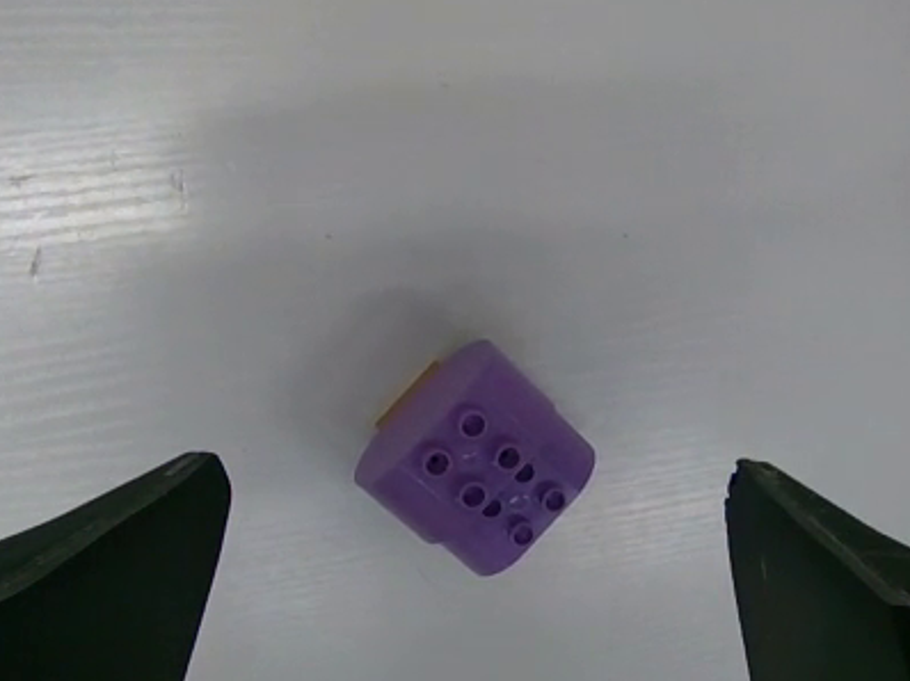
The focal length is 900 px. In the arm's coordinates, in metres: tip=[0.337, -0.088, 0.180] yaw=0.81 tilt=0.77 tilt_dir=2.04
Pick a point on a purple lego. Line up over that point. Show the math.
Purple lego: pixel (469, 460)
Where the gripper would land: (336, 351)
Offset right in the image ≈ 0.033 m
Offset up in the image ≈ -0.029 m
Image right, in the arm's axes = (cos(yaw), sin(yaw)) = (cos(0.81), sin(0.81)) = (0.689, 0.724)
Image up, in the arm's axes = (-sin(yaw), cos(yaw)) = (-0.724, 0.689)
Move = offset right × image right + offset up × image up = 0.033 × (0.689, 0.724) + (-0.029) × (-0.724, 0.689) = (0.044, 0.004) m
Goal = tip + move = (0.337, -0.088) + (0.044, 0.004) = (0.381, -0.084) m
Distance to move = √(0.044² + 0.004²) = 0.044 m
Lined up before moving (within 0.02 m)? 0.044 ≥ 0.02, so no
